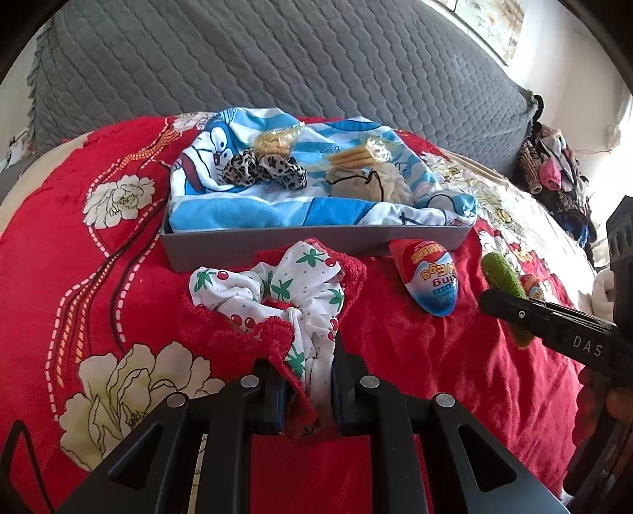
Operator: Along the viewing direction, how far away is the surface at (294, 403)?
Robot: 8.7 cm
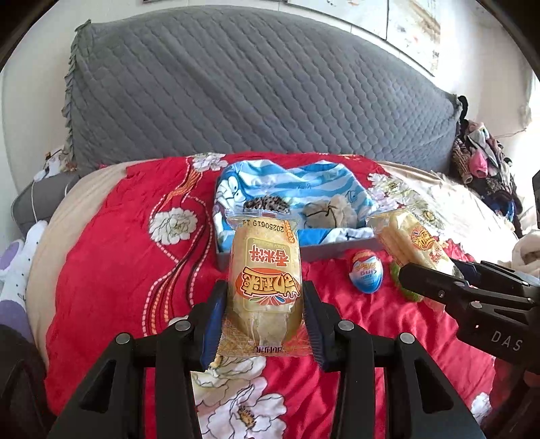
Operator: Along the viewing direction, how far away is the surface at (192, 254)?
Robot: 29.8 cm
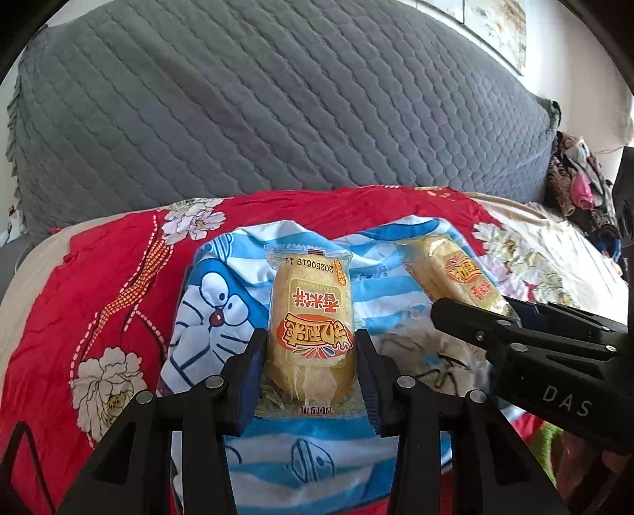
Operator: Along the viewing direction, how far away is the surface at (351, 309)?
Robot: 12.0 cm
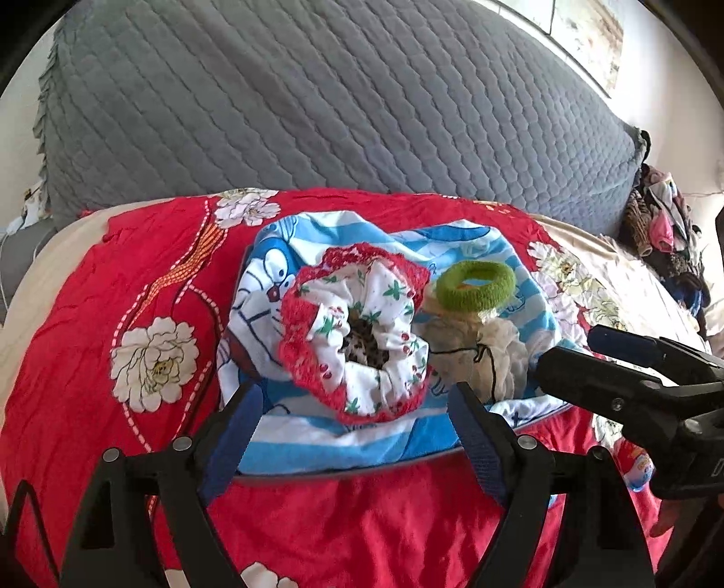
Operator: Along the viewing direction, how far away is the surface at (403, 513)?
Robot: 15.0 cm
